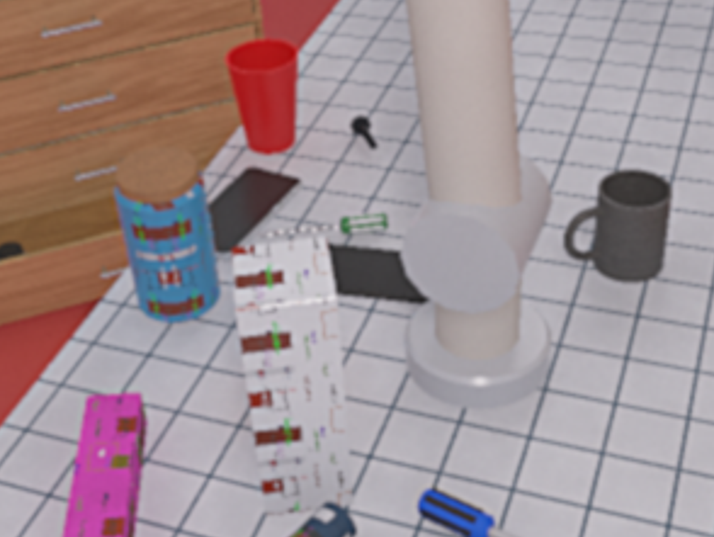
The camera sees the point at (142,212) at a depth of 103.0 centimeters.
In this image, the depth of the phone at pixel (248,207) is roughly 124.4 centimeters.
The vector from the jar at pixel (168,234) to the phone at pixel (248,207) has a length of 21.0 centimeters.
From the point at (605,256) to the point at (185,244) it is 39.1 centimeters.
